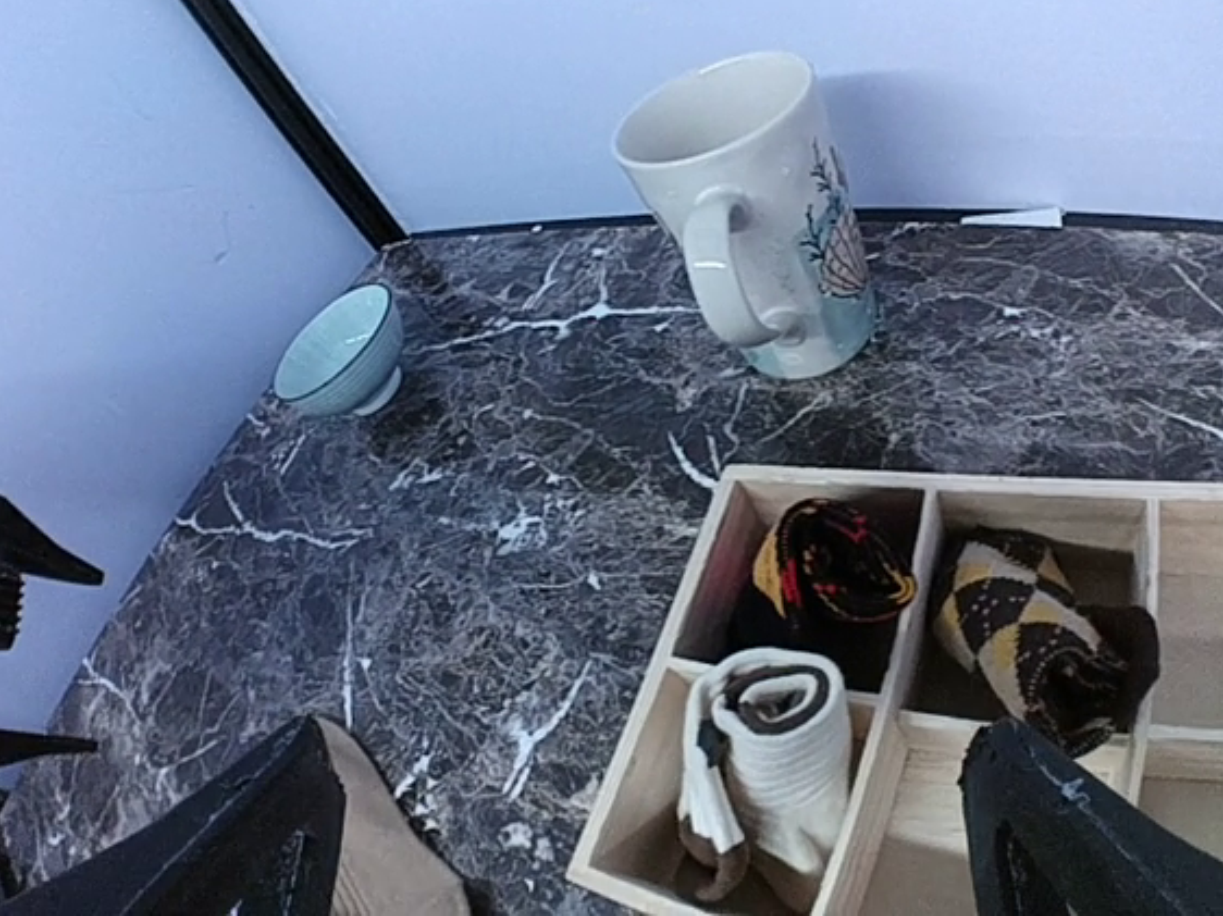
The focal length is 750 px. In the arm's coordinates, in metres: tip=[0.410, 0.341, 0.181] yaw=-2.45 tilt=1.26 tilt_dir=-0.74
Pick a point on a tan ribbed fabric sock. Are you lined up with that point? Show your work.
Tan ribbed fabric sock: pixel (392, 873)
Spot straight below the gripper: (838, 870)
Gap right in the picture ~ -0.203 m
Gap up in the picture ~ 0.012 m
Picture right, in the arm's axes = (cos(yaw), sin(yaw)) = (cos(-2.45), sin(-2.45)) = (-0.770, -0.638)
Picture up, in the arm's axes = (-sin(yaw), cos(yaw)) = (0.638, -0.770)
Move = gap right * picture right + gap up * picture up = -0.203 * (-0.770, -0.638) + 0.012 * (0.638, -0.770) = (0.164, 0.120) m
Target = tip + move = (0.410, 0.341) + (0.164, 0.120) = (0.574, 0.461) m
Distance to move = sqrt(0.164**2 + 0.120**2) = 0.203 m
Lined up (within 0.02 m)? 0.203 >= 0.02, so no
